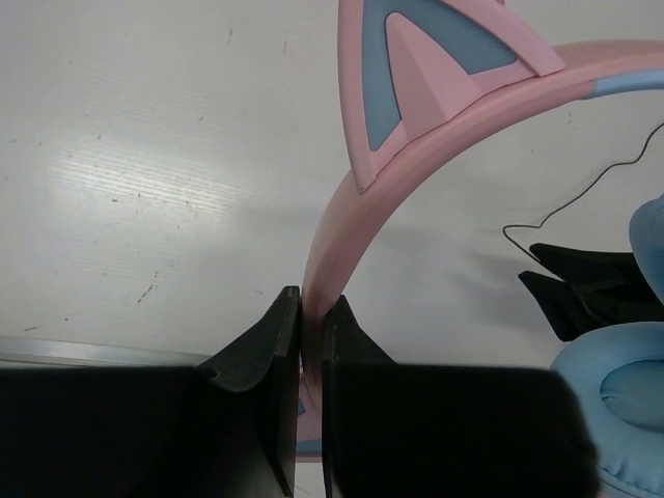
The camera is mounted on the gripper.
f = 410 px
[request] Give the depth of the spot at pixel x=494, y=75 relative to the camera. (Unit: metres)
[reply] About 0.094 metres.
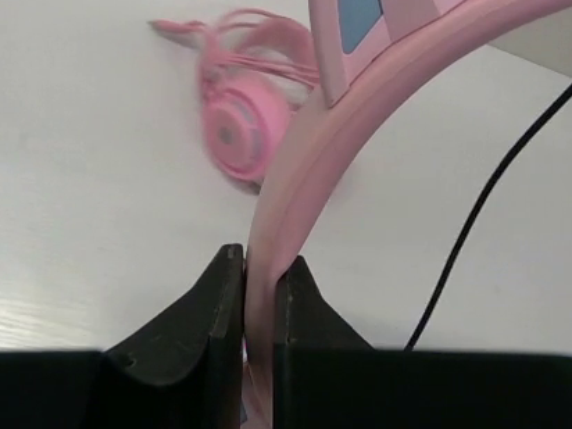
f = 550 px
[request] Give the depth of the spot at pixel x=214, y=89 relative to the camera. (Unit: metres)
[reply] About 0.530 metres.
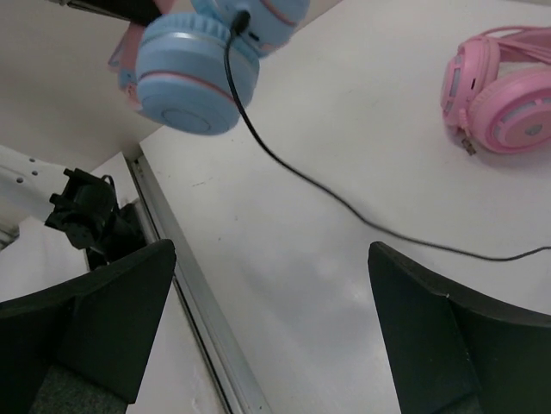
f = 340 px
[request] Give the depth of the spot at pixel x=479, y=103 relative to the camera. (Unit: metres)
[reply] About 0.374 metres.
